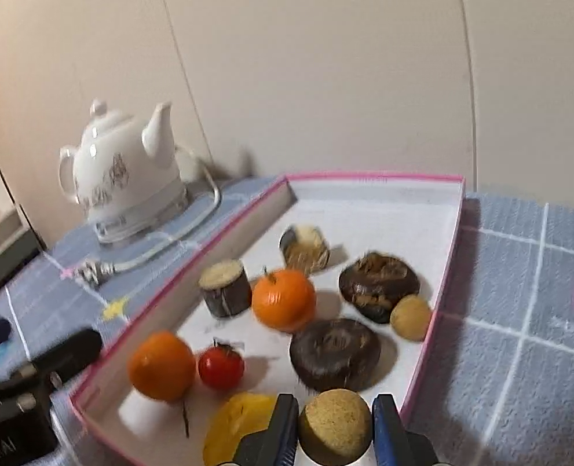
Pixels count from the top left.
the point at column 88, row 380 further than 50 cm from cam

Nope

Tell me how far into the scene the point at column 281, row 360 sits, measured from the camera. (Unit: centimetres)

19.9 cm

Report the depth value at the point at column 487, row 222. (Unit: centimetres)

27.1 cm

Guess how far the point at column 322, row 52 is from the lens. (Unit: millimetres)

361 mm

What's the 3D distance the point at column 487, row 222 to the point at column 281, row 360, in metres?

0.209 m

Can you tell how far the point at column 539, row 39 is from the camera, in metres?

0.219 m

